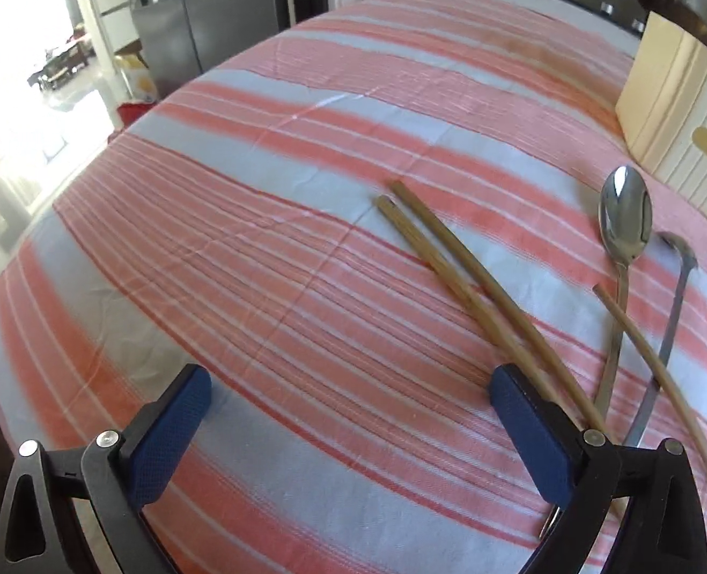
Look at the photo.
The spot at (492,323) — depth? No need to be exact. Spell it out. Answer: Twelve centimetres.
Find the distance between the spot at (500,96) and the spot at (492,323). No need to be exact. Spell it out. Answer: Nineteen centimetres.
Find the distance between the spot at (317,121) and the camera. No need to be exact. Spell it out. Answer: Eighteen centimetres.
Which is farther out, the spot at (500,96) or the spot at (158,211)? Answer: The spot at (500,96).
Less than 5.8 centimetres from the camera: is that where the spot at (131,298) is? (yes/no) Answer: No.
